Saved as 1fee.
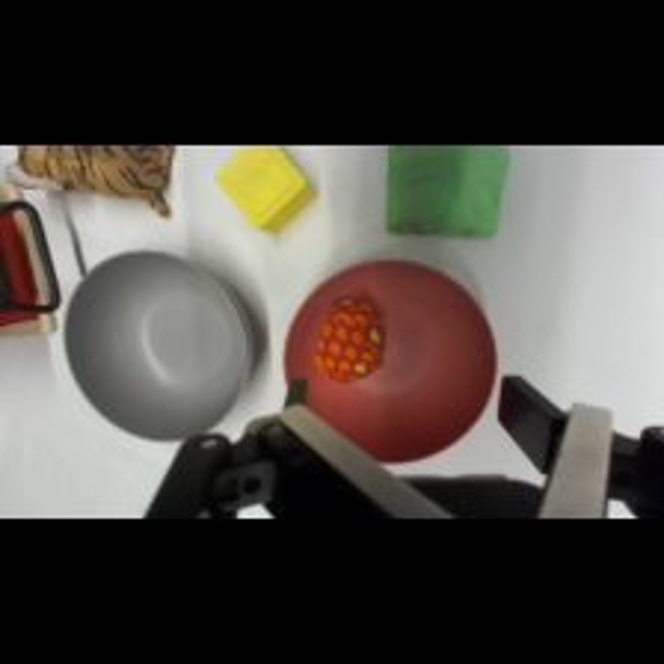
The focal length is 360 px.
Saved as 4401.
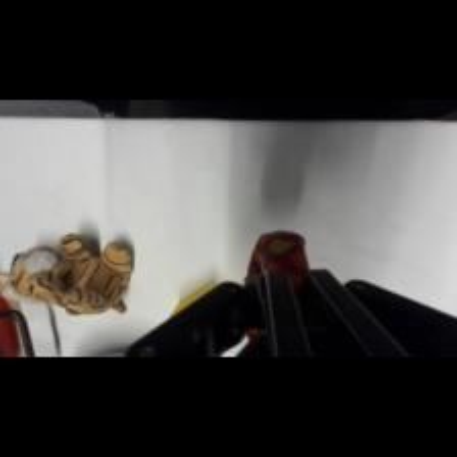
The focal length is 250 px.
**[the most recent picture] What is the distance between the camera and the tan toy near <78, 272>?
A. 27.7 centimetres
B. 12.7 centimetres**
A

